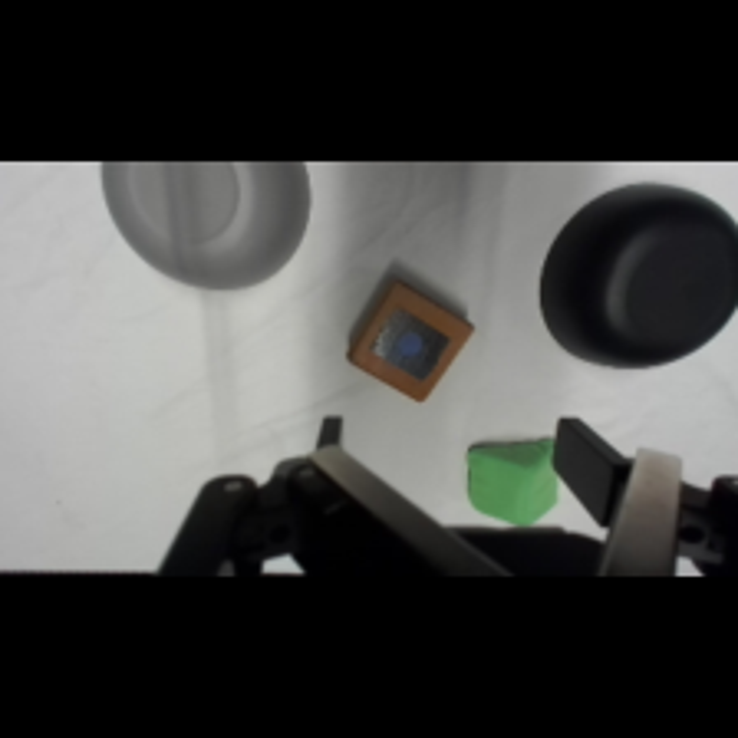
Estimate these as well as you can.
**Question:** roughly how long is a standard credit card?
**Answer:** About 8.6 cm

**Question:** Can you estimate how far the point at (509, 479) is from pixel (116, 469), in cm? Format: JSON
**Answer:** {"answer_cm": 43.4}

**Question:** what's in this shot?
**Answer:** A robot gripper over a white surface with a grey bowl-like object, a black one, a brown square block with a dark patterned face, and a green block.

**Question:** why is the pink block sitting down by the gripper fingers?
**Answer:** The block by the gripper fingers is green, not pink.

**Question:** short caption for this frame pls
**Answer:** Gripper above blocks and bowls

